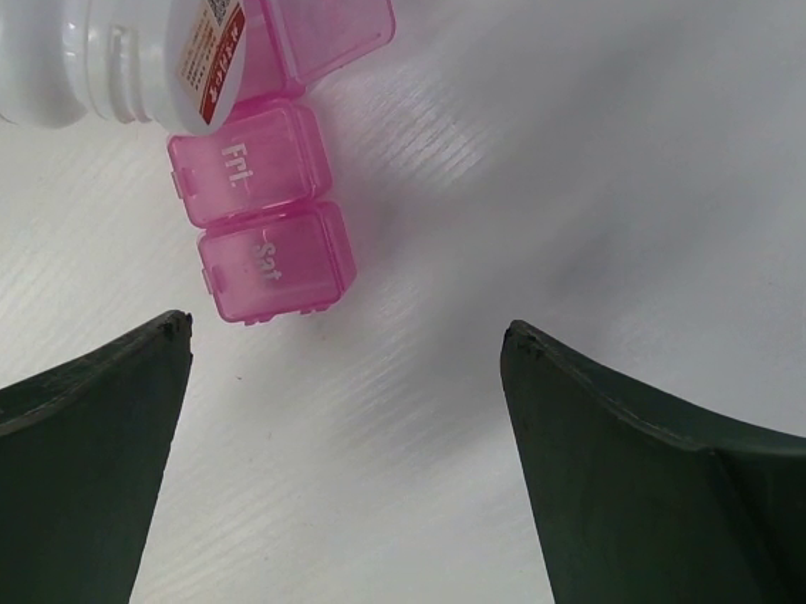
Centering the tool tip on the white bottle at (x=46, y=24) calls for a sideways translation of 52 mm left.
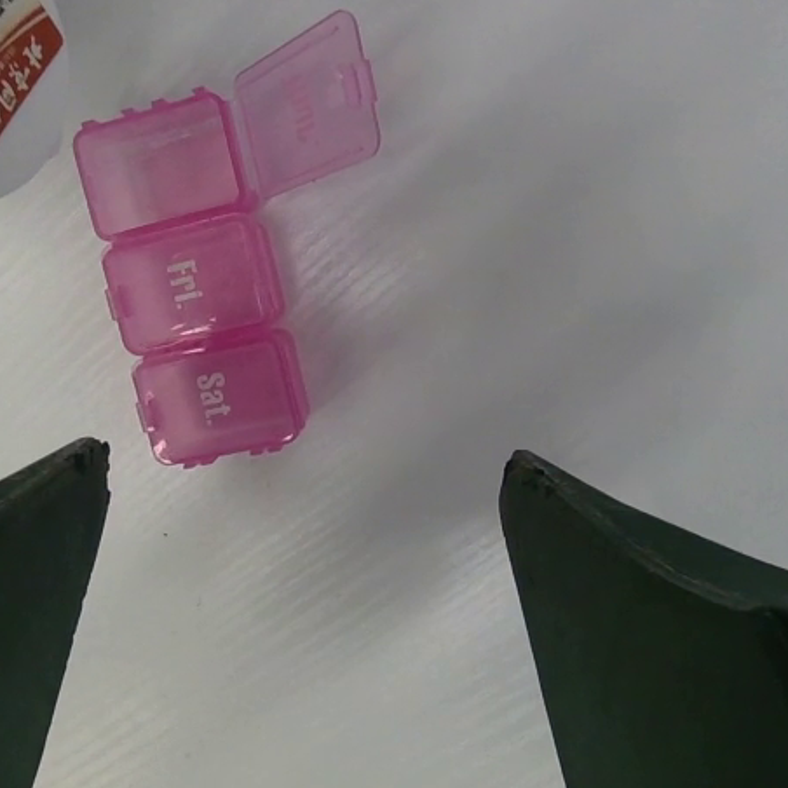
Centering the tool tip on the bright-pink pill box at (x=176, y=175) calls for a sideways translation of 29 mm left.
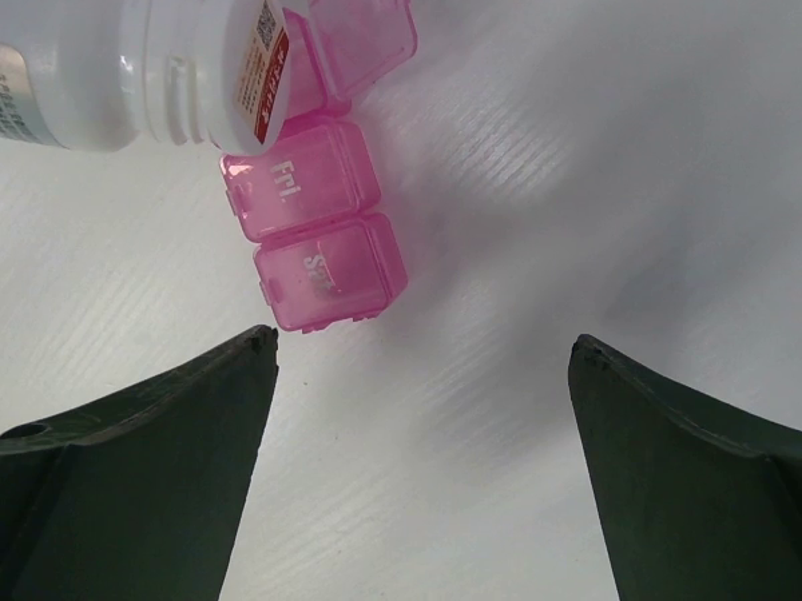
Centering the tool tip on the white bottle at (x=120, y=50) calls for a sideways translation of 56 mm left.
